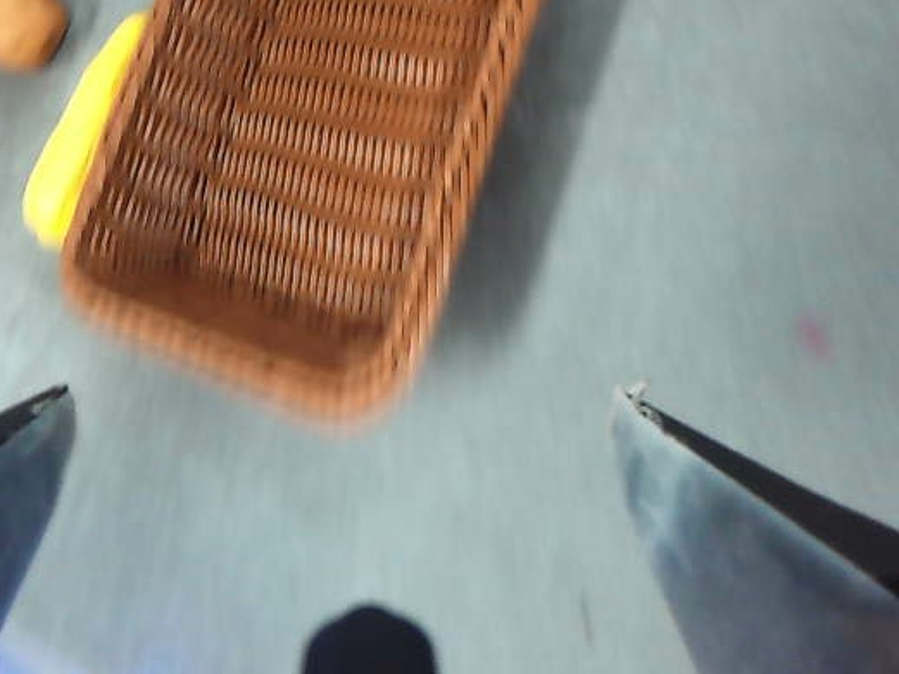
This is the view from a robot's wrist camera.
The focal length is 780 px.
Suppose you trimmed away the left half of the picture. Would most of the woven brown basket at [268, 230] remain? no
Does dragging the potato leftward take it away from the middle of the image? yes
